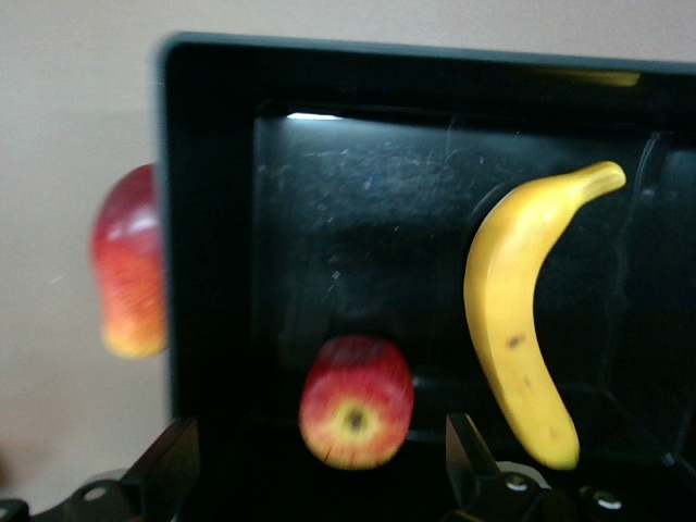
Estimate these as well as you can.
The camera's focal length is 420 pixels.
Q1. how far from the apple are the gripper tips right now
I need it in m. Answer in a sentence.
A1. From the fingertips, the distance to the apple comes to 0.061m.

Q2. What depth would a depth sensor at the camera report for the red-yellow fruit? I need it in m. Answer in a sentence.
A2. The red-yellow fruit has a depth from the camera of 0.221m.

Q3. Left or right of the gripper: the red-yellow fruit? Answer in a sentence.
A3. With respect to the fingers, the red-yellow fruit is located on the left.

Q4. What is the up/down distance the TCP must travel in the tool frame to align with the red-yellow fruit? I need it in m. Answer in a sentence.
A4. In the end effector frame, the vertical misalignment between the approach axis and the red-yellow fruit is 0.059m up.

